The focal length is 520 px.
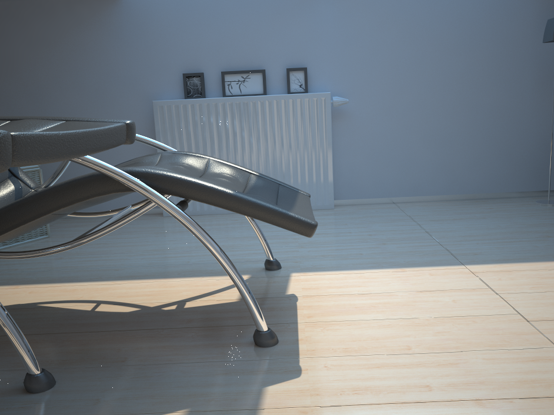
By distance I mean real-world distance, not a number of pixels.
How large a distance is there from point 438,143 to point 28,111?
288cm

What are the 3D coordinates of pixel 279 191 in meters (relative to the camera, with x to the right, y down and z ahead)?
(0.01, -0.06, 2.04)

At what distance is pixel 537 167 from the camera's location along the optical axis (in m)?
3.68

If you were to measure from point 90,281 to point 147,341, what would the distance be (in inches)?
30.1

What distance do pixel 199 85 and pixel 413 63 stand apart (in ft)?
4.83

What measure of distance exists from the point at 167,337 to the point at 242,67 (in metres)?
2.37

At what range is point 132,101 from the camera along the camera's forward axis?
3.65 meters

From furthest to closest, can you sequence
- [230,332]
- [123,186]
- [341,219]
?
[341,219] > [230,332] > [123,186]

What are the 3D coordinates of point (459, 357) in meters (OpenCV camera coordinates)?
(0.51, 0.42, 1.44)

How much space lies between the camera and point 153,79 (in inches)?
142

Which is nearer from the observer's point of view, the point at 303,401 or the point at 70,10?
the point at 303,401

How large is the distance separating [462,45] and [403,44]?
1.31 feet

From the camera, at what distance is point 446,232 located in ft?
9.26

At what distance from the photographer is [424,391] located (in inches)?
50.2

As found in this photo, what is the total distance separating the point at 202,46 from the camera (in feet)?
11.7

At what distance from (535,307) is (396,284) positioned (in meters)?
0.50

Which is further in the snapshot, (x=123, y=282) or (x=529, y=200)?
(x=529, y=200)

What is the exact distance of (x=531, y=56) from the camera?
3.54m

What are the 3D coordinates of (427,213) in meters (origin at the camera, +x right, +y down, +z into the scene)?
(0.97, 0.04, 3.35)

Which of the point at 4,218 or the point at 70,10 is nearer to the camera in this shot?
the point at 4,218

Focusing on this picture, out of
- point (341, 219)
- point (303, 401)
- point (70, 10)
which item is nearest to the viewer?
point (303, 401)

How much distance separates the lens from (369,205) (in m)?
3.70

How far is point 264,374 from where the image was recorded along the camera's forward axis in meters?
1.41
